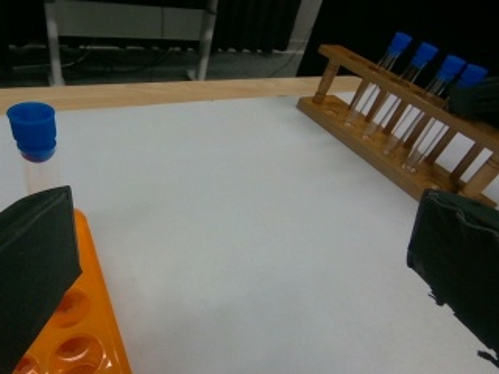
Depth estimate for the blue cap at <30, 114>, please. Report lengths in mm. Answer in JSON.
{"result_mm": 129}
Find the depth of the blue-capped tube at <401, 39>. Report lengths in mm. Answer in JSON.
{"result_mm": 340}
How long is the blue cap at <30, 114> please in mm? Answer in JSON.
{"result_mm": 22}
